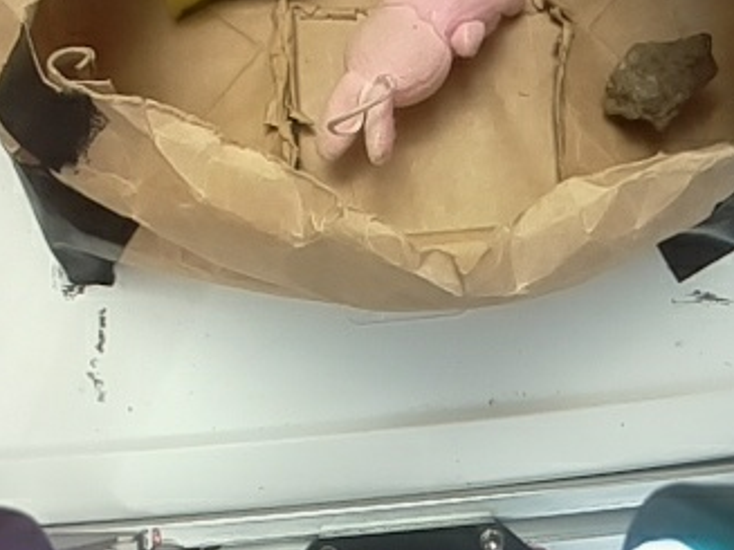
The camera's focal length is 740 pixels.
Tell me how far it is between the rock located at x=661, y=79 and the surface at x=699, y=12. 52 millimeters.
